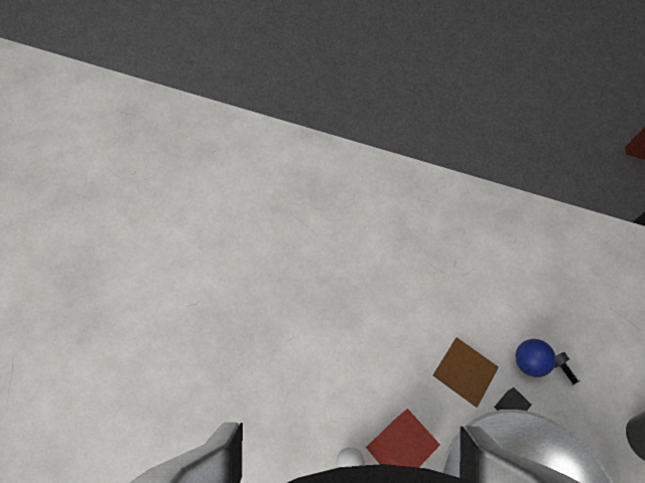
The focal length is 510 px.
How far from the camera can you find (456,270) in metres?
0.600

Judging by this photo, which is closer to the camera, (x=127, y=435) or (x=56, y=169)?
(x=127, y=435)

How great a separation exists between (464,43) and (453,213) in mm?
1781

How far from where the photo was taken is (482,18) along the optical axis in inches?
90.28

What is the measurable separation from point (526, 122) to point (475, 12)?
69.2 cm

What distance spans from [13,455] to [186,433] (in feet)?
0.467

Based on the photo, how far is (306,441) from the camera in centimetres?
47.1

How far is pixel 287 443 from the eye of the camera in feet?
1.534

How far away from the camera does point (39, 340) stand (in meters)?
0.482

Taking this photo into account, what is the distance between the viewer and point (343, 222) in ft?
2.006

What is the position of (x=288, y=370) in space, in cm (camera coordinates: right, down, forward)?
(-3.4, 12.9, 50.4)

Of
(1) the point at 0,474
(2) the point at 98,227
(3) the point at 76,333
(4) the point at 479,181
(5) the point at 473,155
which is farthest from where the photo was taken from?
(5) the point at 473,155

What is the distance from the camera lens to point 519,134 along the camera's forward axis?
75.25 inches

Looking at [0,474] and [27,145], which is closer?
[0,474]

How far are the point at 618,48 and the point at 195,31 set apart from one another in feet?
6.232

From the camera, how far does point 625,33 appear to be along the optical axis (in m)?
2.416

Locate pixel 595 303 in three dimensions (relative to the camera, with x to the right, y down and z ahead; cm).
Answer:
(32.7, 7.4, 60.6)
